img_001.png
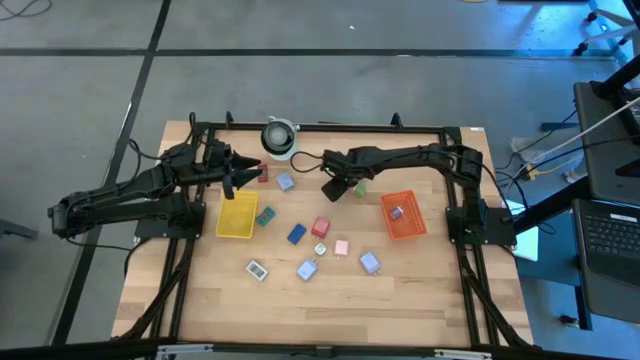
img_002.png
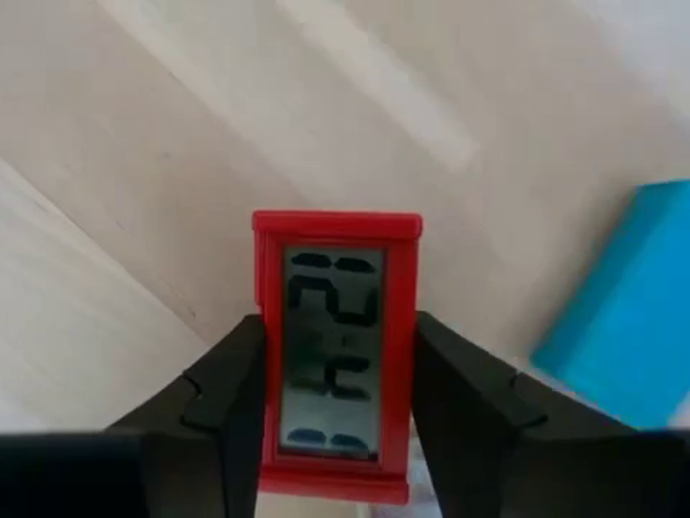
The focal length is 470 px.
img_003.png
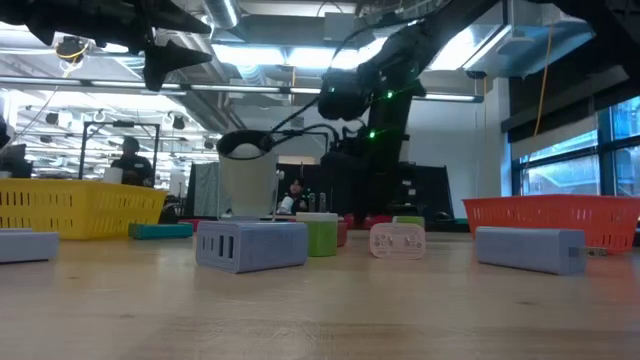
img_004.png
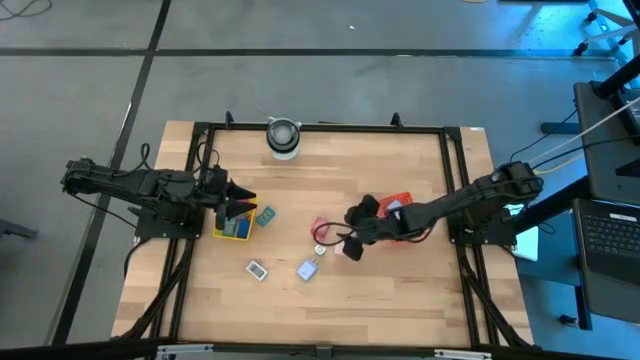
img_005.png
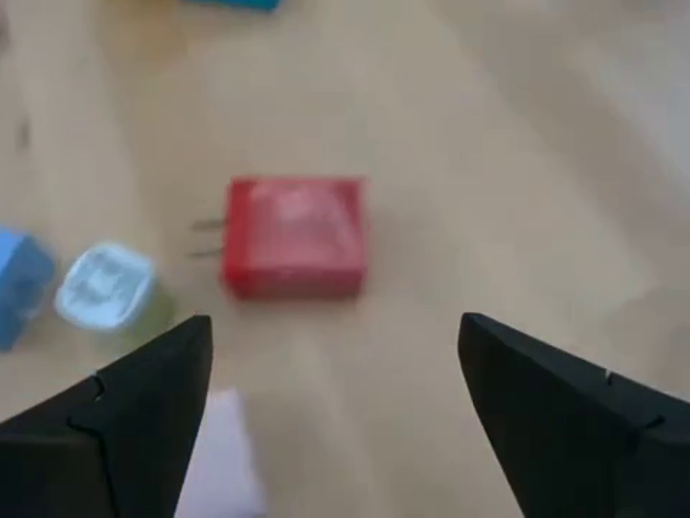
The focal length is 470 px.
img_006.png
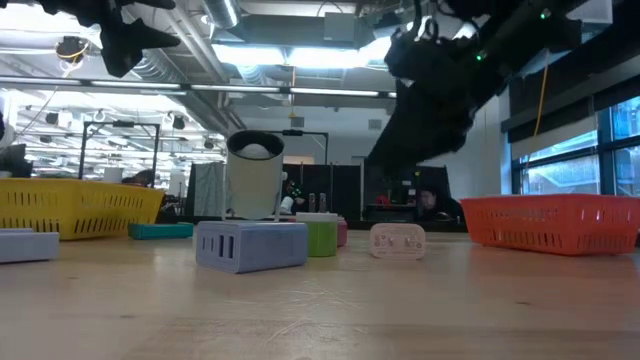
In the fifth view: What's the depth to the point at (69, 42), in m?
0.256 m from the camera.

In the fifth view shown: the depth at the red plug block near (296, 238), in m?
That's 0.180 m.

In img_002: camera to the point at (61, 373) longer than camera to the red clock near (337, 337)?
Yes

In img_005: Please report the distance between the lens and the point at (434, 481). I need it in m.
It's about 0.170 m away.

